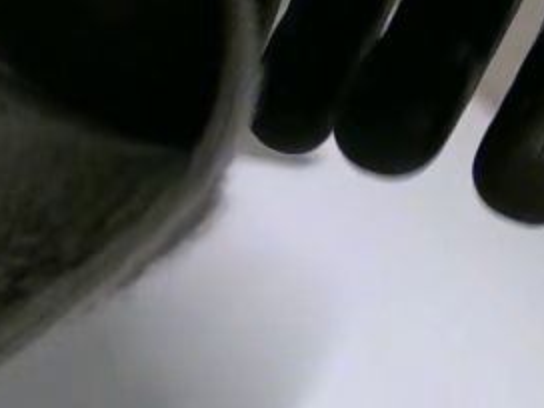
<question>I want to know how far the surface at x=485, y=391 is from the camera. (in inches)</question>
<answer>In this image, the depth of the surface at x=485, y=391 is roughly 15.8 inches.</answer>
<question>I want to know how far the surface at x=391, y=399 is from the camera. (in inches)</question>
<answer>In this image, the depth of the surface at x=391, y=399 is roughly 13.8 inches.</answer>
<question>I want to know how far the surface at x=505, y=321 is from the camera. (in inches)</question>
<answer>In this image, the depth of the surface at x=505, y=321 is roughly 18.1 inches.</answer>
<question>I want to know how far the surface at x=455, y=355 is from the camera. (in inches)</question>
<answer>In this image, the depth of the surface at x=455, y=355 is roughly 16.0 inches.</answer>
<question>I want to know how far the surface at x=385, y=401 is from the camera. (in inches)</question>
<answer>In this image, the depth of the surface at x=385, y=401 is roughly 13.7 inches.</answer>
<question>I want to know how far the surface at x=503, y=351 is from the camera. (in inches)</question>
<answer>In this image, the depth of the surface at x=503, y=351 is roughly 17.2 inches.</answer>
